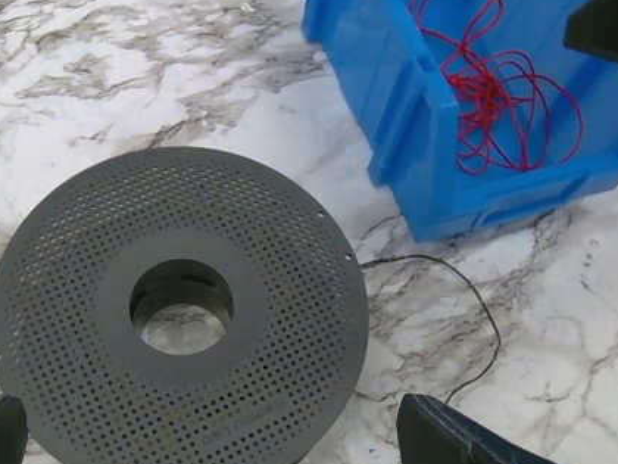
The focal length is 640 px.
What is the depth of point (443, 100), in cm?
34.0
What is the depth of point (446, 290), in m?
0.424
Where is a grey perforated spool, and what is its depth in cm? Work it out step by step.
Pixel: (181, 224)
Edge pixels: (55, 457), (301, 188)
Span in pixels = sqrt((301 - 55)**2 + (457 - 188)**2) = 365 px
Actual span ~ 19.7 cm
Distance from the camera = focal length * actual span / span in pixels = 640 * 19.7 / 365 = 34.5 cm
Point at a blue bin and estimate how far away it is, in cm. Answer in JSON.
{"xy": [453, 202], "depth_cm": 38.4}
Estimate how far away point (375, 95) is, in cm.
40.8
